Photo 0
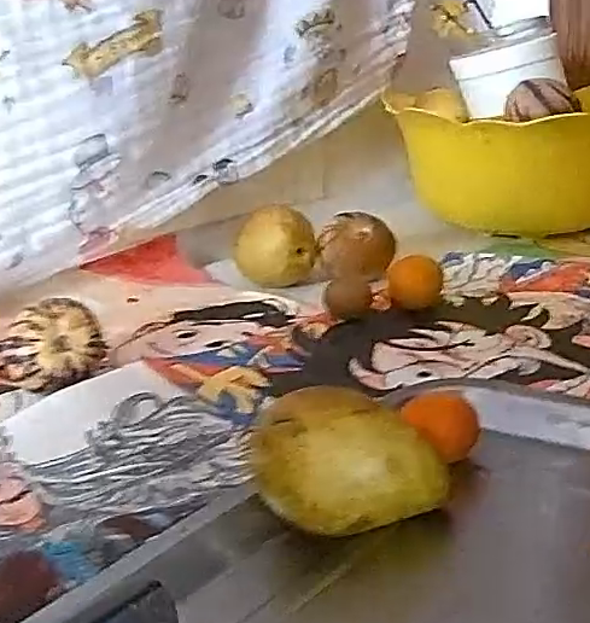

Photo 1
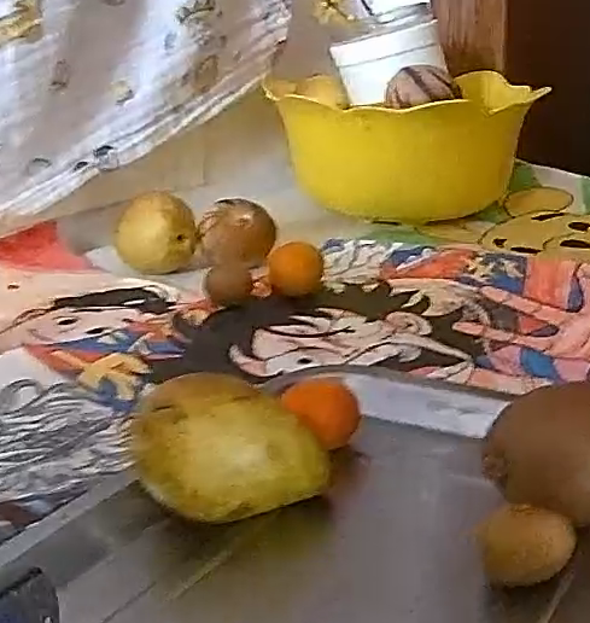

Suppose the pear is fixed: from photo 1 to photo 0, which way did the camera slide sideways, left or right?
left
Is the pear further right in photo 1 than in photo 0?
no
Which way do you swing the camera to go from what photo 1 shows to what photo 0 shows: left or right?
left
